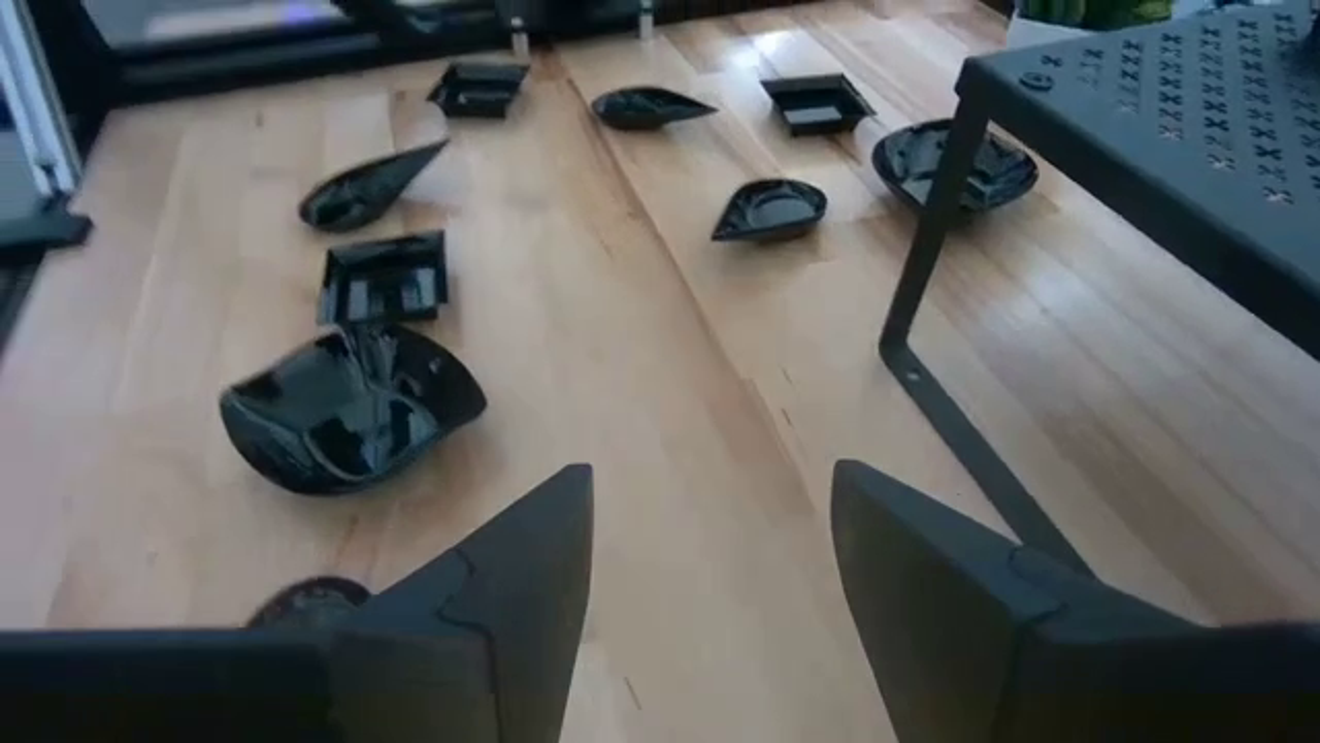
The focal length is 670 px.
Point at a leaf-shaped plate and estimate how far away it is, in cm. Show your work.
Position in the image: (351, 199)
Opposite edges: (307, 222), (431, 160)
Span in pixels = sqrt((431 - 307)**2 + (222 - 160)**2) = 139 px
Actual span ~ 7.9 cm
Distance from the camera = focal length * actual span / span in pixels = 670 * 7.9 / 139 = 38.1 cm
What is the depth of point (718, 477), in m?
0.270
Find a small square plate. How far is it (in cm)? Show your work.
Position in the image: (382, 285)
Opposite edges: (322, 281), (444, 275)
Span in pixels = sqrt((444 - 322)**2 + (281 - 275)**2) = 122 px
Actual span ~ 6.2 cm
Distance from the camera = focal length * actual span / span in pixels = 670 * 6.2 / 122 = 34.0 cm
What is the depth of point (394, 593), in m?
0.063
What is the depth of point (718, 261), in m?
0.361
